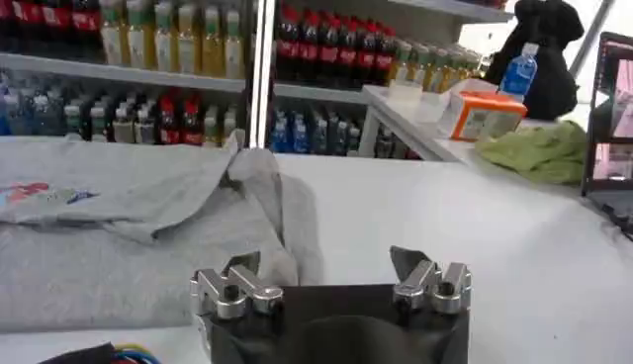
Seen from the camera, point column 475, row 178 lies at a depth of 52.3 centimeters.
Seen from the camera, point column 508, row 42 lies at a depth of 103.8 centimeters.
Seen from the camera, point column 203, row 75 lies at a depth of 110.7 centimeters.
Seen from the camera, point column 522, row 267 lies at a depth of 33.4 centimeters.
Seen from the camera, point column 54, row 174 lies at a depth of 34.1 centimeters.
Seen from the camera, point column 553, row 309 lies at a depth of 28.6 centimeters.
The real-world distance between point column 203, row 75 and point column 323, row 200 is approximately 91.5 centimeters.
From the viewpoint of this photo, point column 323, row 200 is 38.6 centimeters away.
